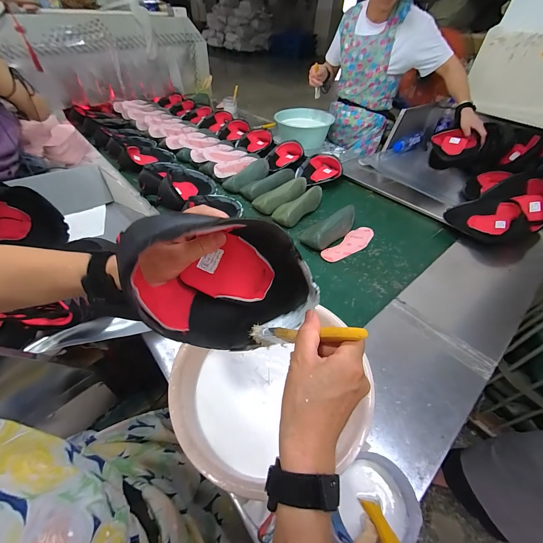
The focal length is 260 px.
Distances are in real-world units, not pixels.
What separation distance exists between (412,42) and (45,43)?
1.864 meters

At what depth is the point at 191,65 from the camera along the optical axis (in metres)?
1.904

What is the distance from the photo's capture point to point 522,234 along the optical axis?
882 mm

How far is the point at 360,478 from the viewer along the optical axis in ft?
1.222

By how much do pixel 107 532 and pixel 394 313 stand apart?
63.6cm

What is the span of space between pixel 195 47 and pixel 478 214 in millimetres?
2090

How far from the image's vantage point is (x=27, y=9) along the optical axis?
132.4 cm

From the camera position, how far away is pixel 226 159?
46.67 inches

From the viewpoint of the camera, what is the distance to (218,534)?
1.345ft

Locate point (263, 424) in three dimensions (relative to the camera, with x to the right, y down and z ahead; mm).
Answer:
(-13, 243, 417)

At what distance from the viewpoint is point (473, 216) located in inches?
37.85

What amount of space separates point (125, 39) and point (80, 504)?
7.396ft

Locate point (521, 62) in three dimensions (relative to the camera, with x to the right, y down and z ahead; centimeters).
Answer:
(110.9, -92.7, 116.8)

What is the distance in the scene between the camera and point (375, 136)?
1470mm

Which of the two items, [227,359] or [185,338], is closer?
[185,338]

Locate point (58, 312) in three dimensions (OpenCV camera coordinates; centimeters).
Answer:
(-41.4, 7.9, 51.2)

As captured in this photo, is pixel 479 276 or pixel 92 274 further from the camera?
pixel 479 276

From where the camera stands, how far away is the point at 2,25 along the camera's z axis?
51.23 inches

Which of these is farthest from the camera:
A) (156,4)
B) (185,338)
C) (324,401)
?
(156,4)

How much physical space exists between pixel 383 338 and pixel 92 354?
622 mm

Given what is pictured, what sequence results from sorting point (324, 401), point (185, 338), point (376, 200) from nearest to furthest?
point (324, 401) < point (185, 338) < point (376, 200)

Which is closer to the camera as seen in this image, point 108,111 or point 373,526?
point 373,526

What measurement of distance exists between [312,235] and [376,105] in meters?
1.032
